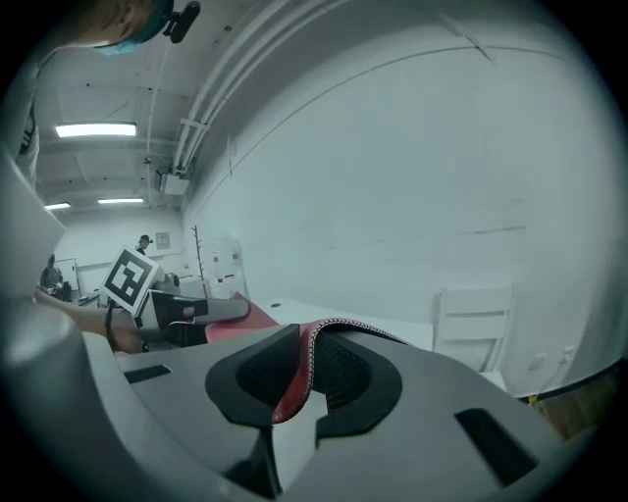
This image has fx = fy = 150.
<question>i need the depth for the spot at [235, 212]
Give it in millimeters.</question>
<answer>Depth: 1531 mm.</answer>
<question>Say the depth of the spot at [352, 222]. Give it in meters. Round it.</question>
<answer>The depth is 0.77 m.</answer>
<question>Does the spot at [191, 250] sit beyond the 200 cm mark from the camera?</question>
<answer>Yes</answer>
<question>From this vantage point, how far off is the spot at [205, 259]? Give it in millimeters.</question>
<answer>The depth is 2226 mm.</answer>
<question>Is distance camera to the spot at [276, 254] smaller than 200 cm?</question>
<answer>Yes</answer>
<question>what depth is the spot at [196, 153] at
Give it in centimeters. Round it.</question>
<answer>Close to 231 cm.</answer>
